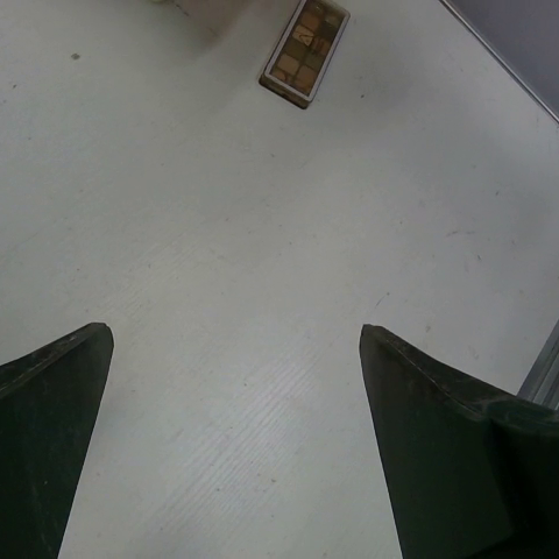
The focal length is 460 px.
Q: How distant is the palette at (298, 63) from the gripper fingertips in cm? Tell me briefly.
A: About 36.3 cm straight-line.
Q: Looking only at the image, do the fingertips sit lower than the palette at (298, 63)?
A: Yes.
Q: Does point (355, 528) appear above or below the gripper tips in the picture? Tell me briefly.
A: Point (355, 528) appears below the gripper tips in the picture.
